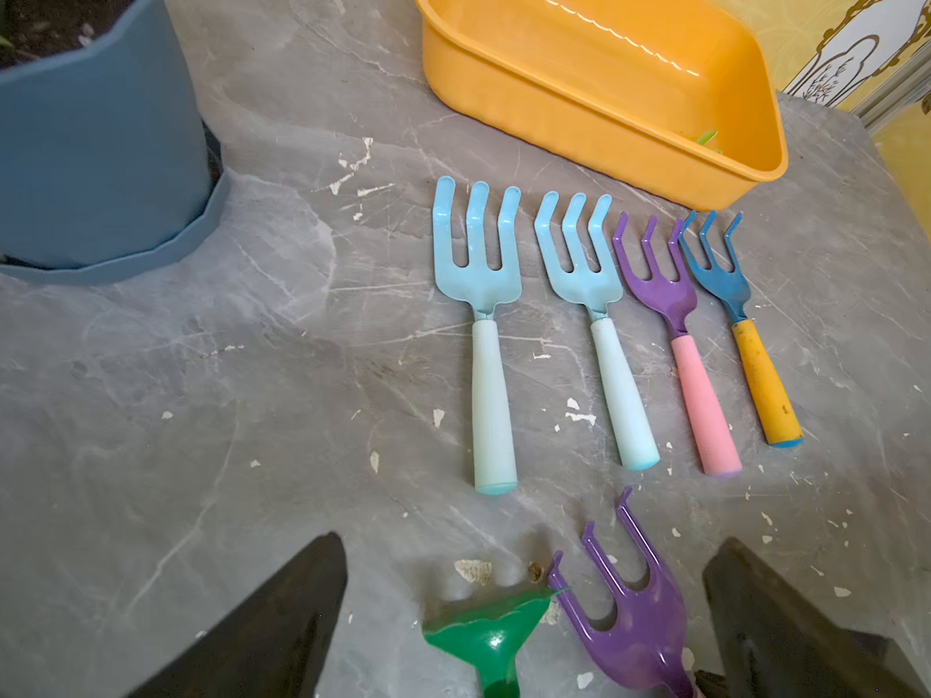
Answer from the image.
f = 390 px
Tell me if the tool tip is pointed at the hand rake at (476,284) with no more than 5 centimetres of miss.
Yes
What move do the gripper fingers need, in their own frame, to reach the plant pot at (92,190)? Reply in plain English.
Reaching the plant pot at (92,190) means the fingers travel 18.2 centimetres left, 6.6 centimetres up and 11.2 centimetres forward.
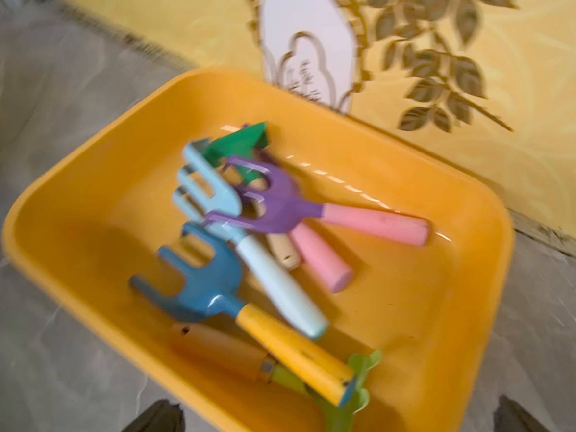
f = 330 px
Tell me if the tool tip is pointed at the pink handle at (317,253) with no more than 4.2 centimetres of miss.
No
